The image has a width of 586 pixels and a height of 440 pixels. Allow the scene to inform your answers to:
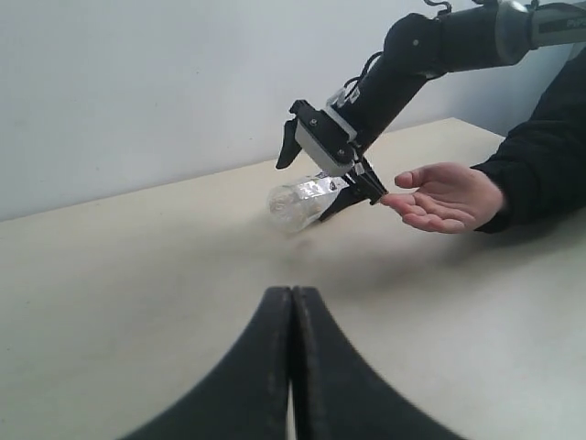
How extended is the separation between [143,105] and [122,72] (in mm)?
55

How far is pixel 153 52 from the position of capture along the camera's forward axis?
24.51 inches

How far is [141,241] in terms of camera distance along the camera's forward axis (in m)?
0.576

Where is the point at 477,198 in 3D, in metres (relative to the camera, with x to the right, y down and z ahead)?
(0.214, -0.001, 0.521)

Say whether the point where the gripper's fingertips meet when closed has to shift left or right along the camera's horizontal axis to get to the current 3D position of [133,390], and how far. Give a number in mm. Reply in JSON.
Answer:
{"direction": "left", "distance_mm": 137}

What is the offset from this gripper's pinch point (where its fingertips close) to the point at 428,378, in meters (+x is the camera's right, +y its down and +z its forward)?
(0.124, 0.131, 0.297)

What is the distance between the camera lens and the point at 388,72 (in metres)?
0.438

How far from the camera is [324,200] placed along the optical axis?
60.7 cm

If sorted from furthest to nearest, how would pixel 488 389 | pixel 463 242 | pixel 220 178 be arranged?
1. pixel 220 178
2. pixel 463 242
3. pixel 488 389

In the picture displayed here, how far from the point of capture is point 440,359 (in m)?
0.436

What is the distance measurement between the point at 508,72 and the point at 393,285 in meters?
0.839

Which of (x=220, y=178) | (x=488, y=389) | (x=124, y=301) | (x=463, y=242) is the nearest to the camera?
(x=488, y=389)

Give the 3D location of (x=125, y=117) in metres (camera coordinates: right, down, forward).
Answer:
(-0.235, -0.116, 0.645)

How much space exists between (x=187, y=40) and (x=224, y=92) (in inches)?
3.90

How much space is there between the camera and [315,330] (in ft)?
0.302

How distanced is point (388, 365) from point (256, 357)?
0.381 meters

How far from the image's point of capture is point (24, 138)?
1.928ft

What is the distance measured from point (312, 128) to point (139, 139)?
318 millimetres

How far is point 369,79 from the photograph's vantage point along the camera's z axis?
18.00 inches

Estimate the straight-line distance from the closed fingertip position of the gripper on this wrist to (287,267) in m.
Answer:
0.427

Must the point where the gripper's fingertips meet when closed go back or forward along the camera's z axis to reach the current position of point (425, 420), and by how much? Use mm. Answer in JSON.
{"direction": "back", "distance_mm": 55}

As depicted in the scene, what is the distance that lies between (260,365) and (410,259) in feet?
1.702

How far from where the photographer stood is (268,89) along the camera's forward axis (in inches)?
29.68

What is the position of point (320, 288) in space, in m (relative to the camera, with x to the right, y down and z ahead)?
(0.033, 0.101, 0.514)

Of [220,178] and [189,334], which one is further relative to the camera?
[220,178]

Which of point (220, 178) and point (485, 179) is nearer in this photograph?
point (485, 179)

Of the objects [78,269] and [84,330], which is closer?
[84,330]
